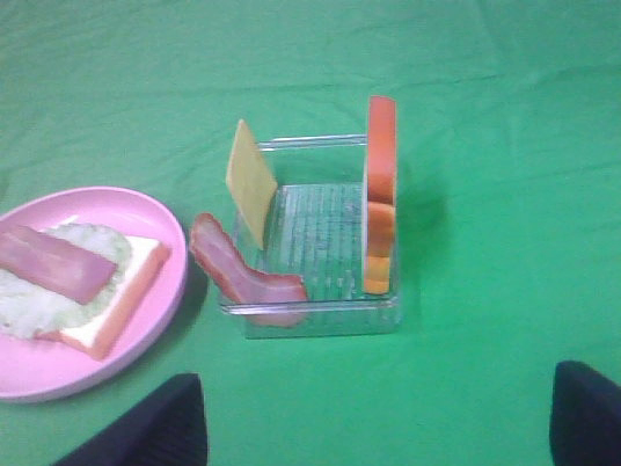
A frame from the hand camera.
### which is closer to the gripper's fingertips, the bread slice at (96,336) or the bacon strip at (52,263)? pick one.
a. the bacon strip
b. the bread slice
b

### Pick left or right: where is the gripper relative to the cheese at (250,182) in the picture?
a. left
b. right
b

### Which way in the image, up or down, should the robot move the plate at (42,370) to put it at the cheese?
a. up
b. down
a

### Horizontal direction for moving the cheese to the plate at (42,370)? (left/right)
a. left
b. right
a

